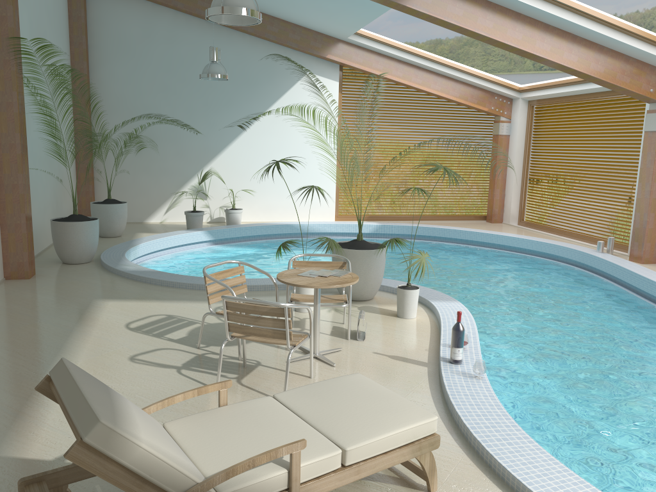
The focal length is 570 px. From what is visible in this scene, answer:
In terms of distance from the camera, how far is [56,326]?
5.57 meters

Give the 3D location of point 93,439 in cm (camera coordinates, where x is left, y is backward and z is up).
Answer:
(81, -195, -66)

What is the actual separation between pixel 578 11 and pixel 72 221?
7.79 meters

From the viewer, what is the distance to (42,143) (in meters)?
9.29

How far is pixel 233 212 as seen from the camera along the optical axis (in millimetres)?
12471

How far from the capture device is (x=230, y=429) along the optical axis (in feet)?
9.08

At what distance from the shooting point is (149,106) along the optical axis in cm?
1230

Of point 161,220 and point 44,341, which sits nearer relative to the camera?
point 44,341

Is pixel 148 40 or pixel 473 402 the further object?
pixel 148 40

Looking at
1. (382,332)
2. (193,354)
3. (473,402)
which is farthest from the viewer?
(382,332)

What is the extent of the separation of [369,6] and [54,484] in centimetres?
918

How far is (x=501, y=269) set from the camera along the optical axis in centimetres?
1007

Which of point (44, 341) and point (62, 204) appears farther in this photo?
point (62, 204)

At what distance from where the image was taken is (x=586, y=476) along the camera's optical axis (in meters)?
3.69

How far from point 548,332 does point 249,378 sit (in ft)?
12.6

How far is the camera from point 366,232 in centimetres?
1299

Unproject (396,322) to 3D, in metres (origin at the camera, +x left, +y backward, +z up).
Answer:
(-0.73, -5.99, -0.81)

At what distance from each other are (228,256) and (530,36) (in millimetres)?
6234

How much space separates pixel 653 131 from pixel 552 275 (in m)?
2.83

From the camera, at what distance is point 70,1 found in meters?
11.3

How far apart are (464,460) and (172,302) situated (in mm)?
4134

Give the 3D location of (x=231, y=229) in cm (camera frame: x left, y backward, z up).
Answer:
(200, -1180, 35)

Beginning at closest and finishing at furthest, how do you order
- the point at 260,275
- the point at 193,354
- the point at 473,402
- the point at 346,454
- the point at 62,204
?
1. the point at 346,454
2. the point at 473,402
3. the point at 193,354
4. the point at 260,275
5. the point at 62,204
